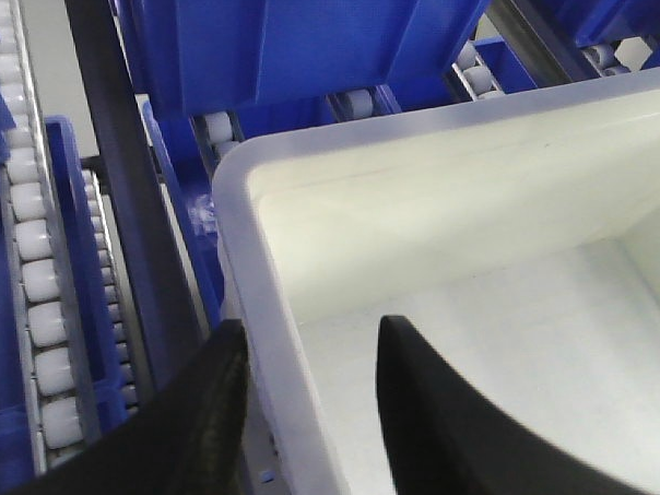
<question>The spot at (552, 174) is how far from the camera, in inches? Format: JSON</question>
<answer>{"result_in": 12.7}</answer>
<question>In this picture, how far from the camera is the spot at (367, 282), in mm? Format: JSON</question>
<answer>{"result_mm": 382}</answer>
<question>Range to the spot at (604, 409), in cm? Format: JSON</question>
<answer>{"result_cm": 43.3}</answer>
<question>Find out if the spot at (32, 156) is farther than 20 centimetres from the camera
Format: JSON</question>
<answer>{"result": true}</answer>
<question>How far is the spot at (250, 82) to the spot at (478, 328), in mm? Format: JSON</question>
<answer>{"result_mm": 288}</answer>
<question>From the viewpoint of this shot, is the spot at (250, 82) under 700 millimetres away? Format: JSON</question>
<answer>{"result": true}</answer>
